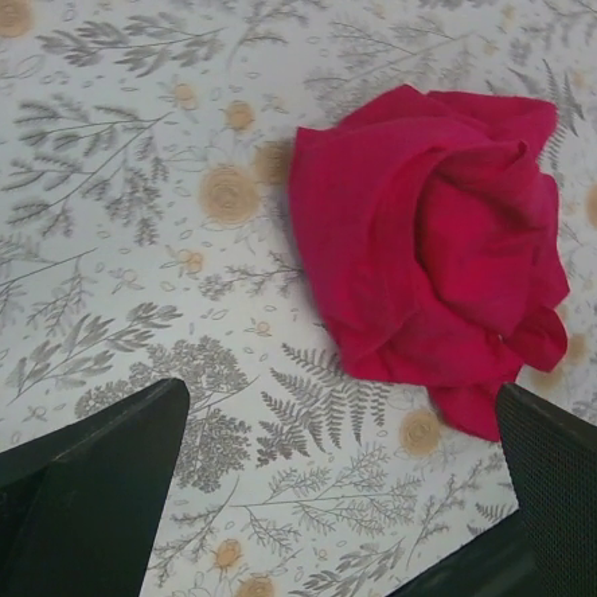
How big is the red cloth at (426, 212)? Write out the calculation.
Actual span ≈ 24.1 cm
Opposite edges: (418, 92), (440, 407)
Apparent span = √((440 − 418)² + (407 − 92)²) = 316 px
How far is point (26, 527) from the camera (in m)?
0.076
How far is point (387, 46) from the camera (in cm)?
40.6
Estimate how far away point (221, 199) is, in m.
0.356
